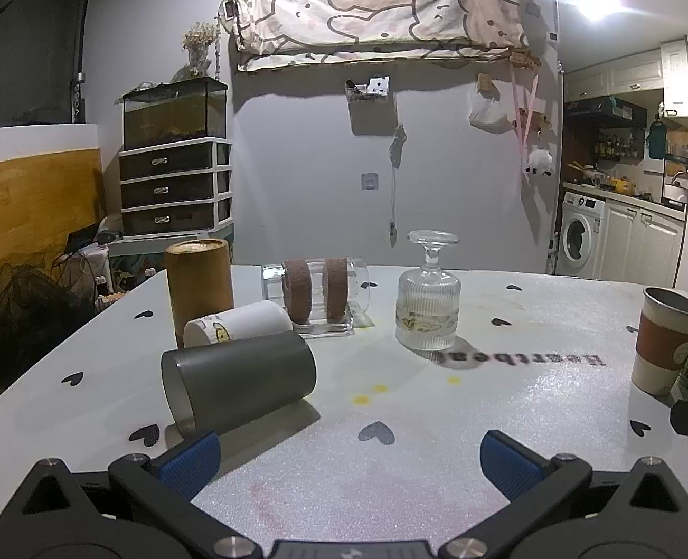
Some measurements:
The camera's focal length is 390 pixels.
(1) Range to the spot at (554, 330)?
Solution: From the viewpoint of this photo, the spot at (554, 330) is 48.3 centimeters away.
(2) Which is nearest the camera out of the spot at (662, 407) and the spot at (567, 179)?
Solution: Between the spot at (662, 407) and the spot at (567, 179), the one closer to the camera is the spot at (662, 407).
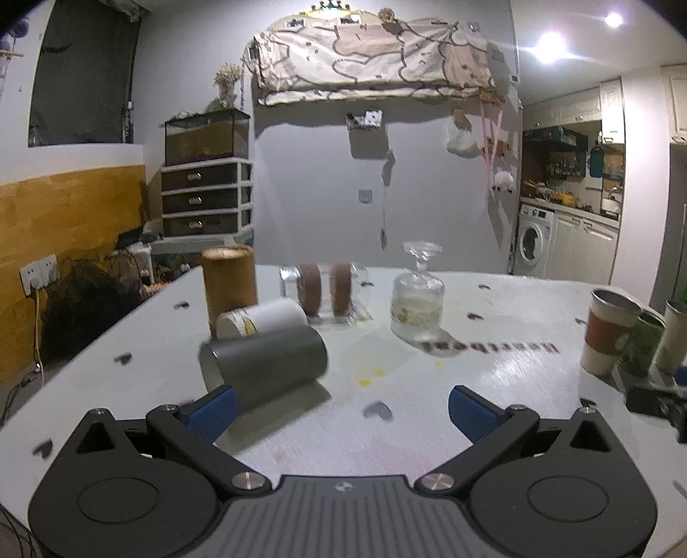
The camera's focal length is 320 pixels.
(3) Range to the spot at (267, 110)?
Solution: From the viewpoint of this photo, the spot at (267, 110) is 111.3 centimeters away.
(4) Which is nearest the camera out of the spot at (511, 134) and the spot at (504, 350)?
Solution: Between the spot at (511, 134) and the spot at (504, 350), the one closer to the camera is the spot at (504, 350).
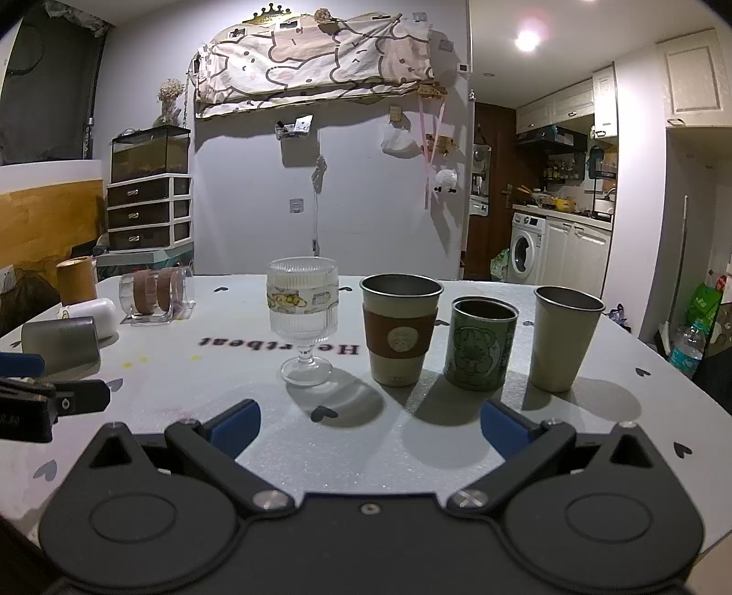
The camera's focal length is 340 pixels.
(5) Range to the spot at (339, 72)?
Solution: From the viewpoint of this photo, the spot at (339, 72) is 105.0 centimeters away.
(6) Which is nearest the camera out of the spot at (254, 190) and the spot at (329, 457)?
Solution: Between the spot at (254, 190) and the spot at (329, 457), the one closer to the camera is the spot at (329, 457).
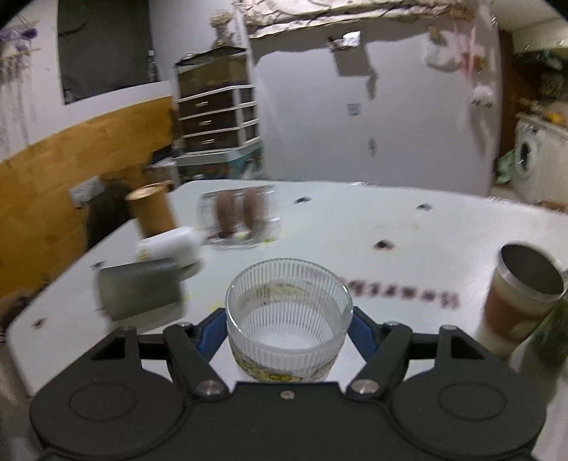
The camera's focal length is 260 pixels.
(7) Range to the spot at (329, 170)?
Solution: From the viewpoint of this photo, the spot at (329, 170) is 125.0 centimeters away.
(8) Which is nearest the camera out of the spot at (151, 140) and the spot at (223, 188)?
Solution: Between the spot at (151, 140) and the spot at (223, 188), the one closer to the camera is the spot at (223, 188).
